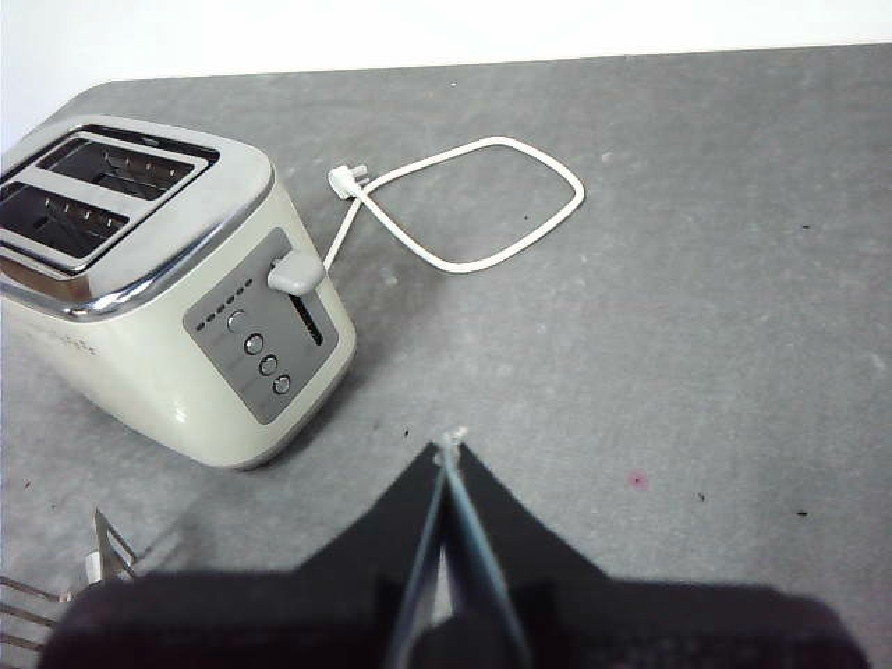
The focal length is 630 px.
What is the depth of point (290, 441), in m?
0.45
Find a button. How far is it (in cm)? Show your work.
Pixel: (294, 273)
Edges: (280, 290), (316, 255)
Apparent size = √((316 − 280)² + (290 − 255)²) = 50 px
Physical size ≈ 3.1 cm
Depth = focal length × physical size ÷ apparent size = 630 × 3.1 ÷ 50 = 39.1 cm
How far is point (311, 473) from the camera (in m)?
0.44
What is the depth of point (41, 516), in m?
0.47
